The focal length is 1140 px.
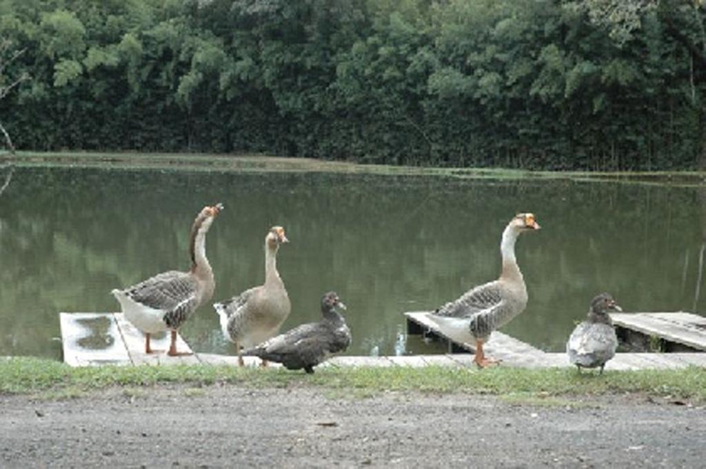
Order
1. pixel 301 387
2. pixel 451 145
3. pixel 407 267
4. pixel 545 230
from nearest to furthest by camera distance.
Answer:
1. pixel 301 387
2. pixel 407 267
3. pixel 545 230
4. pixel 451 145

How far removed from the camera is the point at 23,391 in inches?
306

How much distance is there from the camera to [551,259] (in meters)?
20.3

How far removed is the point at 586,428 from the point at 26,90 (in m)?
46.4

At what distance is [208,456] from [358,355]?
6166mm

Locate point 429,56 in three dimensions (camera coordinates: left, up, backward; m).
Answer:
(-3.11, 7.29, -46.41)

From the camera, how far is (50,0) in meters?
53.5

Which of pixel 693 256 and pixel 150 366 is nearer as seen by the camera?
pixel 150 366

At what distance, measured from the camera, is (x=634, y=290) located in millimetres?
17266

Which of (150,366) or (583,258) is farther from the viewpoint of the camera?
(583,258)

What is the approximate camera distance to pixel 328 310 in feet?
28.6

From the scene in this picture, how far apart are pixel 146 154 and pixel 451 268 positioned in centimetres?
3418

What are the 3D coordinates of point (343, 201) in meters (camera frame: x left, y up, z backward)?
(0.25, 0.87, -30.20)

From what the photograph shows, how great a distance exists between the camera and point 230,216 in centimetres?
2545

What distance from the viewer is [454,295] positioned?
1612 cm

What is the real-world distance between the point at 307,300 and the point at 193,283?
5036 millimetres

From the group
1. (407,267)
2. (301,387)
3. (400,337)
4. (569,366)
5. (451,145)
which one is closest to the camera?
(301,387)

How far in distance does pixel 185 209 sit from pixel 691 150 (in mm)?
25927

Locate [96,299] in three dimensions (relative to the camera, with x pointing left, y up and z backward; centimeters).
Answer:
(338, -86, -1496)

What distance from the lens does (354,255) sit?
20.0m

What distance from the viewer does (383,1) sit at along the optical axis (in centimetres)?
5012

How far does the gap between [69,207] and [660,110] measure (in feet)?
86.5

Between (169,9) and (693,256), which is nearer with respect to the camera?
(693,256)
